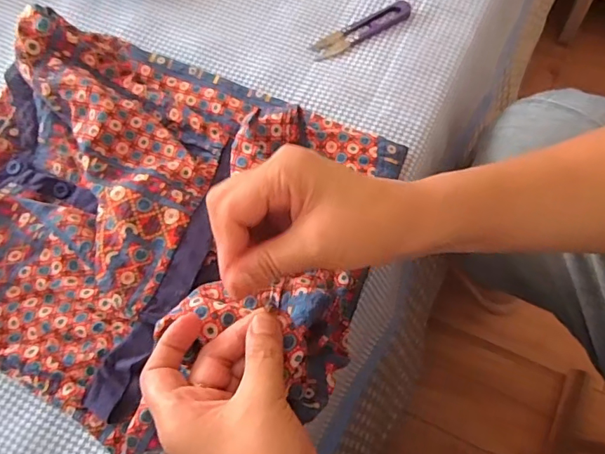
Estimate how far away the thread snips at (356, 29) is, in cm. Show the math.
Edge pixels: (314, 54), (411, 7)
Physical span ≈ 10.2 cm
Apparent span = √((411 − 314)² + (54 − 7)²) = 108 px
Focal length ≈ 480 px
Depth = focal length × physical span ÷ apparent span = 480 × 10.2 ÷ 108 = 45.3 cm
